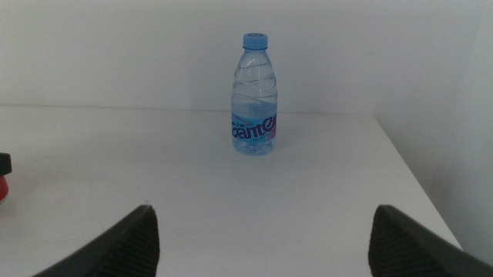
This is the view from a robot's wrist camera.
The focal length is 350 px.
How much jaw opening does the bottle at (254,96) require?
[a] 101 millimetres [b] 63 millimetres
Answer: [b]
